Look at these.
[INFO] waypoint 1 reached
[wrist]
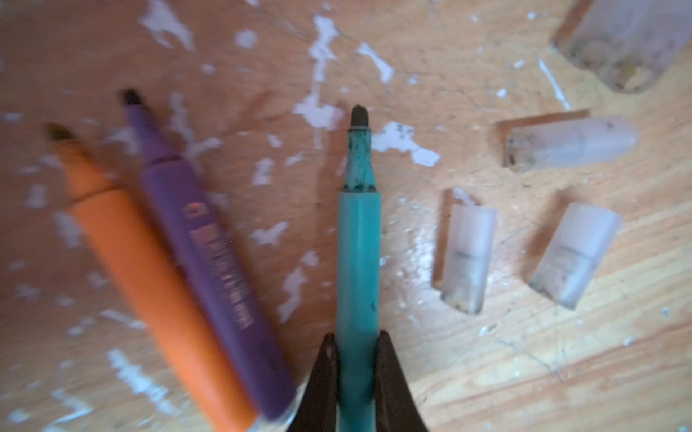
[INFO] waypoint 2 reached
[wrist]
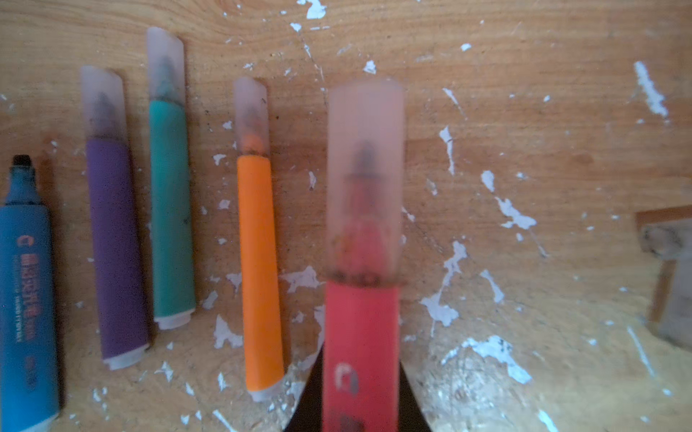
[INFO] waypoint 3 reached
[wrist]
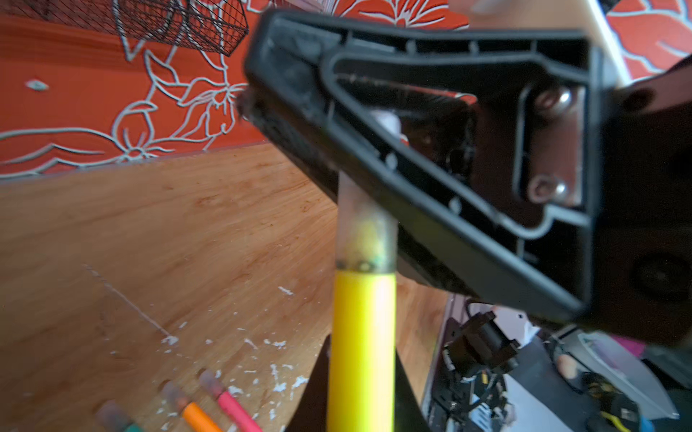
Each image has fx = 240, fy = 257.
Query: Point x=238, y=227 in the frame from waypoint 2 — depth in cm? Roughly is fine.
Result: Somewhere near 12 centimeters.
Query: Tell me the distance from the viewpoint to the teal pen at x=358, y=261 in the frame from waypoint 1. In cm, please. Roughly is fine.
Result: Estimated at 8 centimeters.
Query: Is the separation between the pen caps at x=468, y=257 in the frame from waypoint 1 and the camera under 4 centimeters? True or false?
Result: False
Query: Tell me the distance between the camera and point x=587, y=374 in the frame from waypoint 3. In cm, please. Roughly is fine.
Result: It's 62 centimeters away.
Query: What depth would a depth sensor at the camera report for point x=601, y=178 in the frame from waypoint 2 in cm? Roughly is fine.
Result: Somewhere near 12 centimeters.
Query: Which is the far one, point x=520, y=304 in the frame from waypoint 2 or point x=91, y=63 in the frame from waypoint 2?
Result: Point x=91, y=63 in the frame from waypoint 2 is farther.
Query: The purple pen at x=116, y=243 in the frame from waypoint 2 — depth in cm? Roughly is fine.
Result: Somewhere near 11 centimeters.
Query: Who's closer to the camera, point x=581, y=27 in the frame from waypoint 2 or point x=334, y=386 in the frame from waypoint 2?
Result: Point x=334, y=386 in the frame from waypoint 2 is the nearer one.
